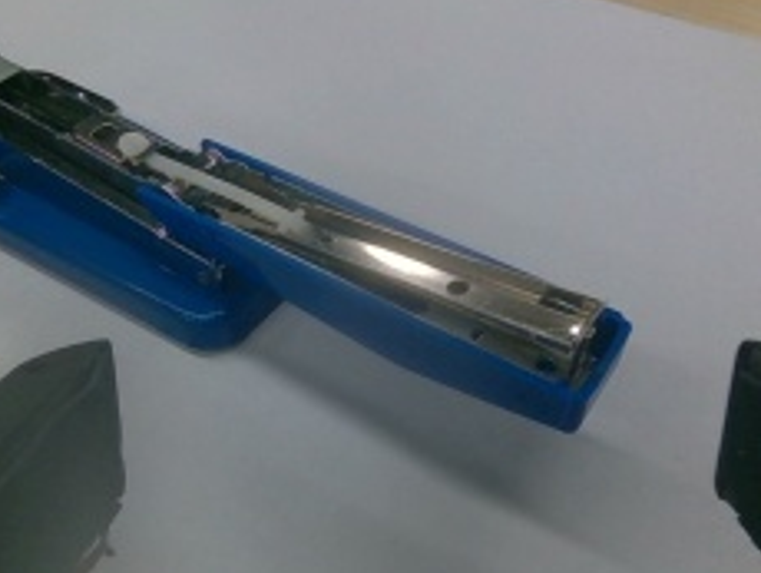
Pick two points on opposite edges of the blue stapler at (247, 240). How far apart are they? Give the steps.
Physical size ≈ 4.7 cm
Edges: (201, 348), (279, 169)
Size in the image = sqrt((279 - 201)^2 + (348 - 169)^2) = 195 px
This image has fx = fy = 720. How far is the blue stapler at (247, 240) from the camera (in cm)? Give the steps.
Depth = focal length * physical size / size in the image = 720 * 4.7 / 195 = 17.4 cm
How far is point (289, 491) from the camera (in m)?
0.154
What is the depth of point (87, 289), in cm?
19.3
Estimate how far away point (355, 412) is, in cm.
16.7
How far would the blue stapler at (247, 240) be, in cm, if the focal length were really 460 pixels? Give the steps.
Depth = focal length * physical size / size in the image = 460 * 4.7 / 195 = 11.1 cm
